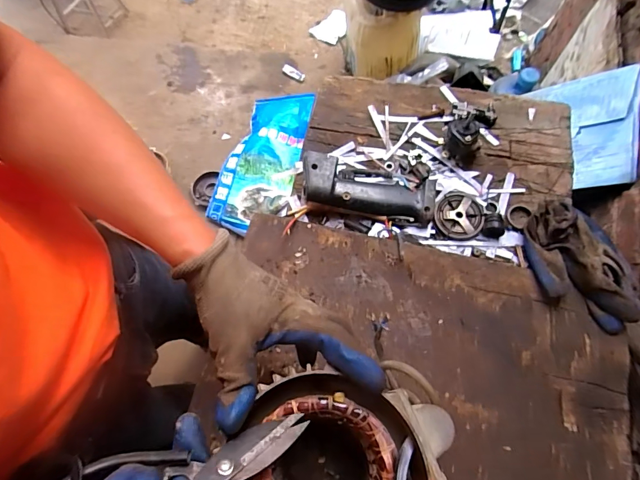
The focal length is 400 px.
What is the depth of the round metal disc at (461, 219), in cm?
53.0
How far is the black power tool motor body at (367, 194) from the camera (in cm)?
52.8
